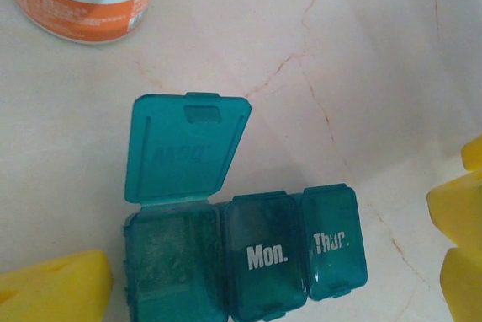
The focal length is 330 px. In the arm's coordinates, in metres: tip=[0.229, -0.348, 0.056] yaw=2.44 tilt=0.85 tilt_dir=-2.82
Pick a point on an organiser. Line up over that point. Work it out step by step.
Organiser: at (246, 259)
Going straight down, the gripper lands at: (253, 262)
Offset right in the picture ≈ -0.002 m
Offset up in the picture ≈ 0.001 m
Picture right, in the arm's axes = (cos(yaw), sin(yaw)) = (cos(2.44), sin(2.44)) = (-0.764, 0.645)
Picture up, in the arm's axes = (-sin(yaw), cos(yaw)) = (-0.645, -0.764)
Move = offset right · picture right + offset up · picture up = -0.002 · (-0.764, 0.645) + 0.001 · (-0.645, -0.764) = (0.001, -0.002) m
Goal = tip + move = (0.229, -0.348) + (0.001, -0.002) = (0.230, -0.350) m
Length of the move = √(0.001² + (-0.002)²) = 0.002 m
Already lined up (within 0.02 m)? 0.002 < 0.02, so yes
